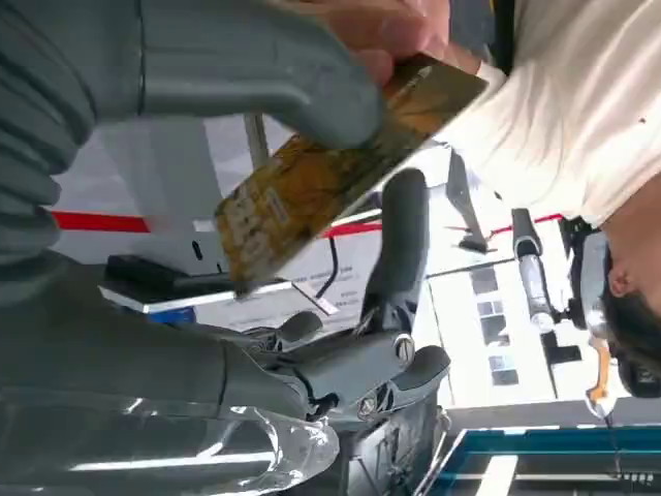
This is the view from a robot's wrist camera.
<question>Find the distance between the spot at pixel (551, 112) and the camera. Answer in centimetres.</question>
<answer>roughly 58.0 centimetres</answer>
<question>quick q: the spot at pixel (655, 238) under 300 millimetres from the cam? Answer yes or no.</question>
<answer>no</answer>
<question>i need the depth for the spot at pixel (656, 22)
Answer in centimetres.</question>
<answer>roughly 52.7 centimetres</answer>
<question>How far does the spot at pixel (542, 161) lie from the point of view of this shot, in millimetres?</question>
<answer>roughly 596 millimetres</answer>
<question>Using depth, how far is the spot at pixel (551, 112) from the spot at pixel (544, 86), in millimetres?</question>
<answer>roughly 36 millimetres</answer>
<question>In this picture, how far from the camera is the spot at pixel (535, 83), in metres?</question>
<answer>roughly 0.583 metres</answer>
